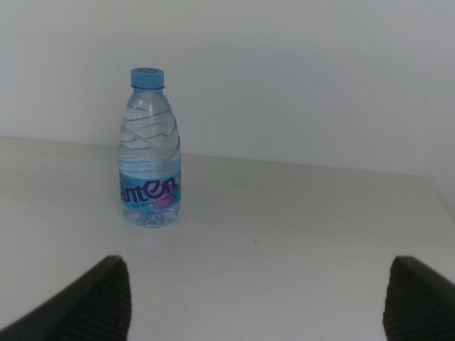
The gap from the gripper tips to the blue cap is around 34.8 cm.
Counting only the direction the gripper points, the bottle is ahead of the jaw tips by 32.5 cm.
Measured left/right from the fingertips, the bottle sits 9.9 cm left.
